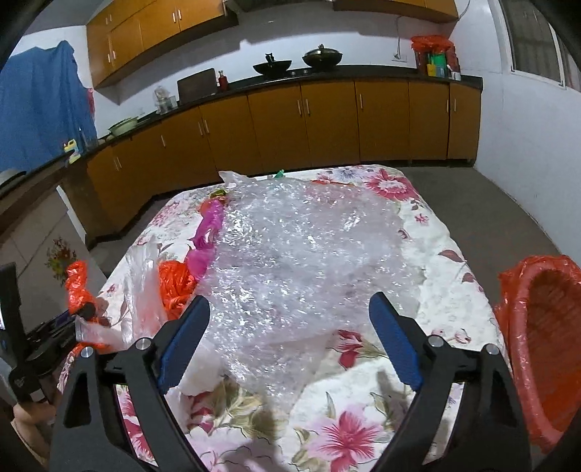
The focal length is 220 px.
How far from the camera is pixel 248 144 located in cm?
153.2

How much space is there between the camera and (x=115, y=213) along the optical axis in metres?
1.366

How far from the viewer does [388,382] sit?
0.446 feet

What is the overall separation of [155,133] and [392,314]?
1.995 meters

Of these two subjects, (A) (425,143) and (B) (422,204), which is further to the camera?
(A) (425,143)

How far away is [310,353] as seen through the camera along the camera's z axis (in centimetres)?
17.1

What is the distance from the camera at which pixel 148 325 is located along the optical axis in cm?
15.7

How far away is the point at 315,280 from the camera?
0.155 m

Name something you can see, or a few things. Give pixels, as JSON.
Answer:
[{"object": "orange-lined bin", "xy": [545, 341]}]

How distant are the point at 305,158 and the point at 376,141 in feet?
1.794

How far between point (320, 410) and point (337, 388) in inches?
0.88

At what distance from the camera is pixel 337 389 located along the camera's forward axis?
5.59 inches

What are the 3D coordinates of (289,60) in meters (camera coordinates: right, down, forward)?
(-0.005, -1.339, 1.329)

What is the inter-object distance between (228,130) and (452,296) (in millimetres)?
1654

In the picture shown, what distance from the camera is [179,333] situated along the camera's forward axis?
0.245 feet

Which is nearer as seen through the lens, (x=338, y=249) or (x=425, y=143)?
(x=338, y=249)

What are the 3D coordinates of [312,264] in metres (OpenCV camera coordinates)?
(0.016, 0.020, 0.160)
